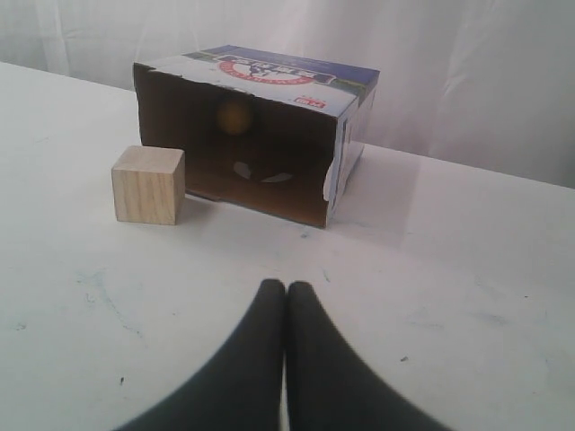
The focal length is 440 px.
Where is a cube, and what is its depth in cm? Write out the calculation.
Location: (148, 181)
Edges: (148, 147), (148, 223)
Apparent size = 223 - 147 = 76 px
Real size ≈ 8.1 cm
Depth = focal length * real size / apparent size = 440 * 8.1 / 76 = 46.9 cm
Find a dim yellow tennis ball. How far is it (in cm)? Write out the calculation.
Location: (230, 114)
Edges: (216, 116), (252, 116)
Apparent size = 252 - 216 = 36 px
Real size ≈ 5.3 cm
Depth = focal length * real size / apparent size = 440 * 5.3 / 36 = 64.8 cm
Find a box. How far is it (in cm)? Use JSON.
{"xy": [286, 168], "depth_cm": 60.1}
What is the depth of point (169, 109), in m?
0.531
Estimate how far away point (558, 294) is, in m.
0.435
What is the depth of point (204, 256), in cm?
42.7
